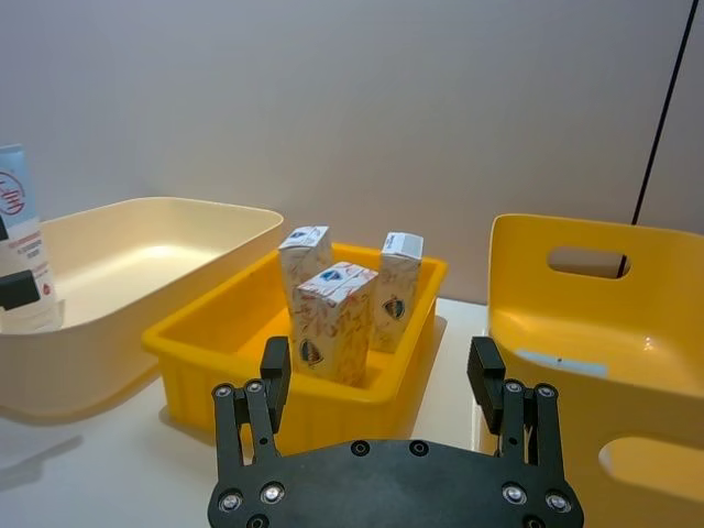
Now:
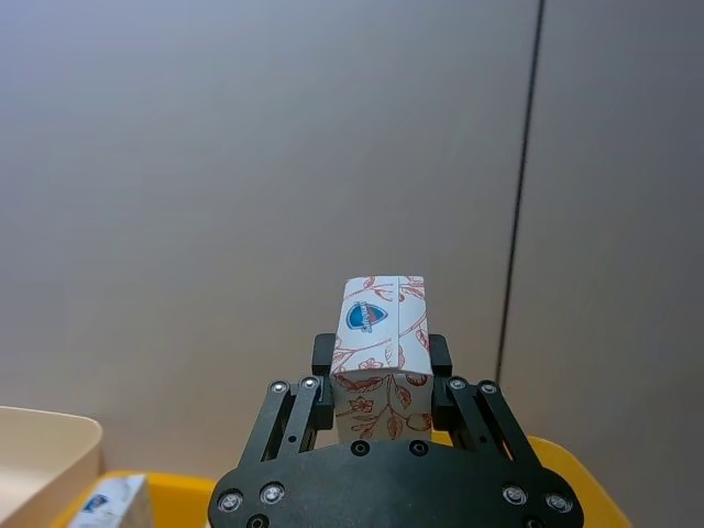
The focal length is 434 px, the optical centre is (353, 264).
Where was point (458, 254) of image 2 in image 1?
[621, 38]
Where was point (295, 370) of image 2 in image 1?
[444, 166]
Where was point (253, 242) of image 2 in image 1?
[411, 42]
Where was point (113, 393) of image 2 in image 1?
[289, 190]
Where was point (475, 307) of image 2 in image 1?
[633, 96]
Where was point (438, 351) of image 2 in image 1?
on the gripper
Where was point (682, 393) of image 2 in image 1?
out of view
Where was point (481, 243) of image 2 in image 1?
[650, 23]
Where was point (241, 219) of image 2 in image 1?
[401, 19]
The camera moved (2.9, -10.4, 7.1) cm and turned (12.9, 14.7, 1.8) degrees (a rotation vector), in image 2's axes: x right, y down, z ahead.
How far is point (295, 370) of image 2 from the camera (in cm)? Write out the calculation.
Same point in image 1: (444, 166)
Lens distortion: small
With the camera's turn undone = (444, 166) rotated by (-12.9, -14.7, -1.8) degrees = (329, 266)
Disparity in y = 266 - 370 = -104 px
Pixels from centre = 266 - 264 = 2 px
Depth = (focal length * move down - pixels from centre * move ahead) / disparity = (434 * (-10.4) - 2 * 7.1) / (-104) = (-4513.6 - 14.2) / (-104) = -4527.8 / (-104) = 43.5 cm
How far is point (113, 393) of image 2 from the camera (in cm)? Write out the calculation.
Same point in image 1: (289, 190)
Lens distortion: small
With the camera's turn undone = (289, 190) rotated by (-12.9, -14.7, -1.8) degrees = (168, 291)
Disparity in y = 291 - 393 = -102 px
Pixels from centre = 291 - 264 = 27 px
Depth = (focal length * move down - pixels from centre * move ahead) / disparity = (434 * (-10.4) - 27 * 7.1) / (-102) = (-4513.6 - 191.7) / (-102) = -4705.3 / (-102) = 46.1 cm
